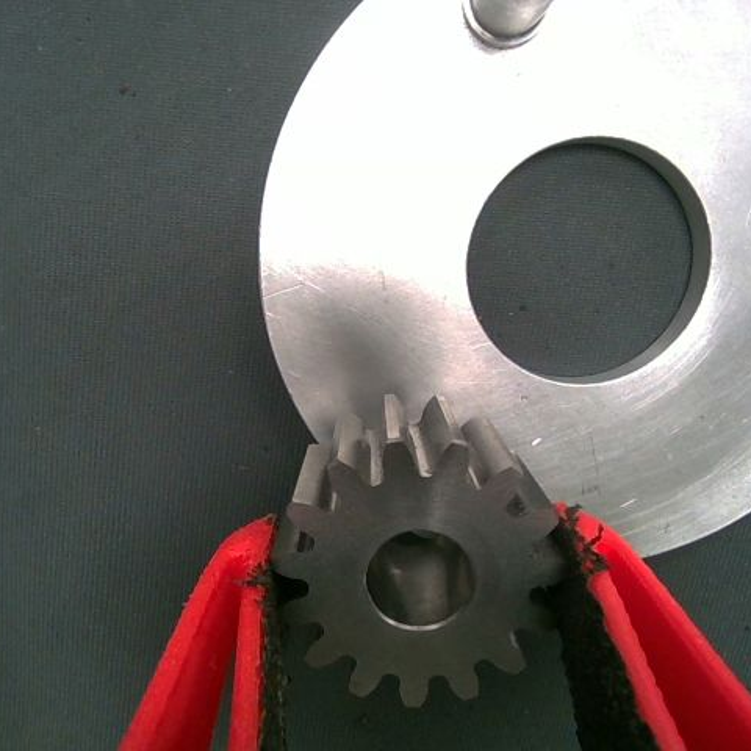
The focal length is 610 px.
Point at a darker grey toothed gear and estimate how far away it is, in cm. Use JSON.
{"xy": [452, 532], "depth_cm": 8.2}
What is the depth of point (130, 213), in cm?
12.8
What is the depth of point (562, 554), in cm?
8.3
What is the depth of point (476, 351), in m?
0.127
